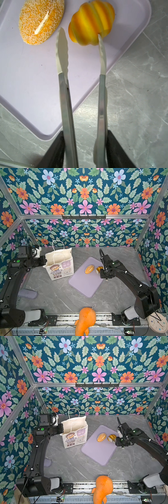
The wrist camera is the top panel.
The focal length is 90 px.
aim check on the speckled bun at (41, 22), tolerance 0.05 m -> no
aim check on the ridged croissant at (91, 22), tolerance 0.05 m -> no
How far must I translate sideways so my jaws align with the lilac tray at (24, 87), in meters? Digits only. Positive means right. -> -0.157
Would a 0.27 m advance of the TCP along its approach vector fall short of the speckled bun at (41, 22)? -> no
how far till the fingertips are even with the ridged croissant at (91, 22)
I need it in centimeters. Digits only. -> 10.8
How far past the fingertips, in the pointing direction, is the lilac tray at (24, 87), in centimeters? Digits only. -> 15.3
